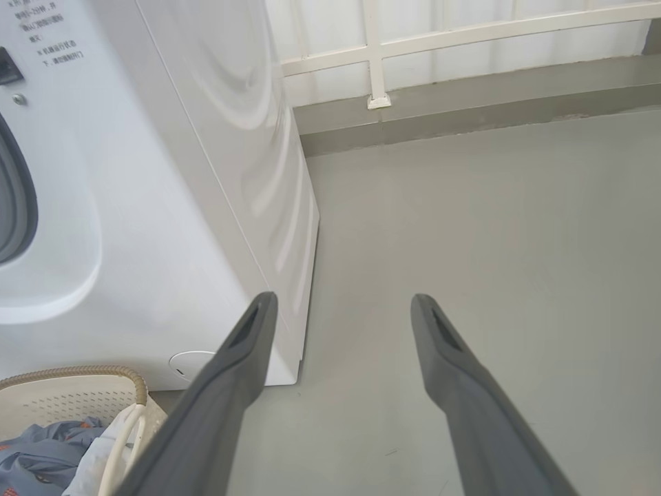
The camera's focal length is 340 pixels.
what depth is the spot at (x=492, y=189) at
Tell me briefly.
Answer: Maybe 73.1cm.
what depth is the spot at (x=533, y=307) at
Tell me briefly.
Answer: Maybe 50.2cm.
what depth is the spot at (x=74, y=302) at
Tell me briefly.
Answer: Maybe 36.5cm.
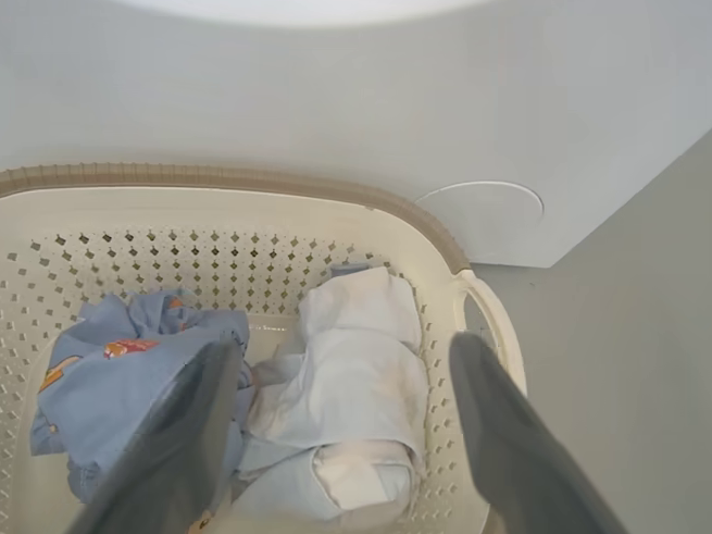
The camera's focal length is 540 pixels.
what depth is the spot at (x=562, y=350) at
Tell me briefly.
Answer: Maybe 44.5cm.
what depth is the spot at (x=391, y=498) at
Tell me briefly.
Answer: Maybe 26.6cm.
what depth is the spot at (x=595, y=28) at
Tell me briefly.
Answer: Maybe 23.8cm.
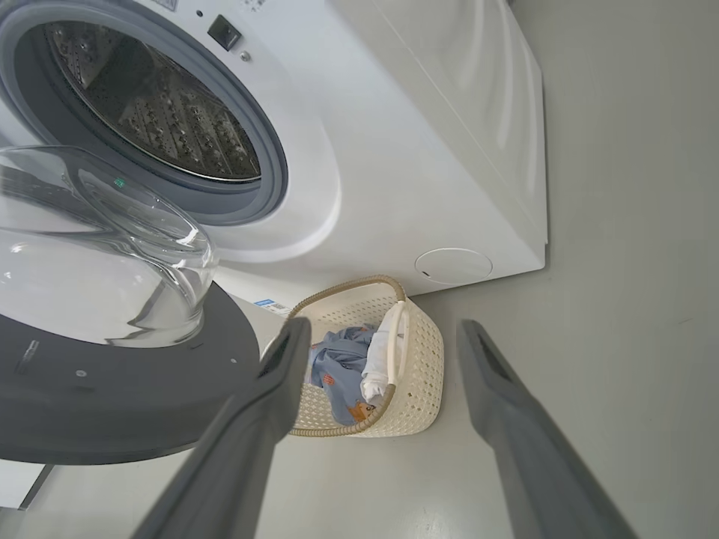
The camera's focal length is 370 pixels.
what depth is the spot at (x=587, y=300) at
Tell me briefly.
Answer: Maybe 43.4cm.
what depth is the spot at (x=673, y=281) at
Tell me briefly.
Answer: Maybe 37.8cm.
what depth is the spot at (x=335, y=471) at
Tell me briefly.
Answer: Maybe 57.4cm.
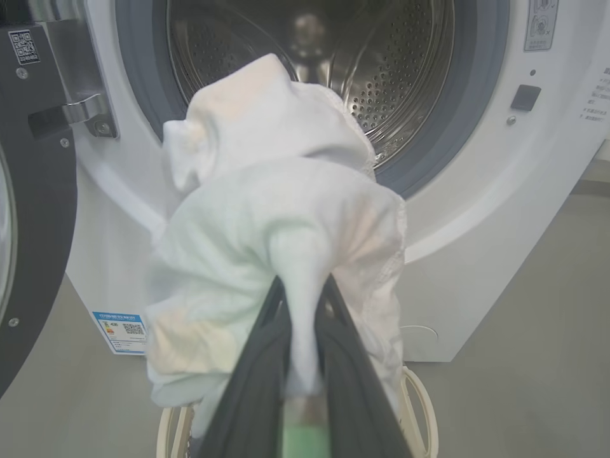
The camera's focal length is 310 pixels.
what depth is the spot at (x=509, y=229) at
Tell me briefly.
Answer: Maybe 35.7cm.
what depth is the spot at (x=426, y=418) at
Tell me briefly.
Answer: Maybe 35.4cm.
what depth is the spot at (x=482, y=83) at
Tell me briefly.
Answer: Maybe 26.6cm.
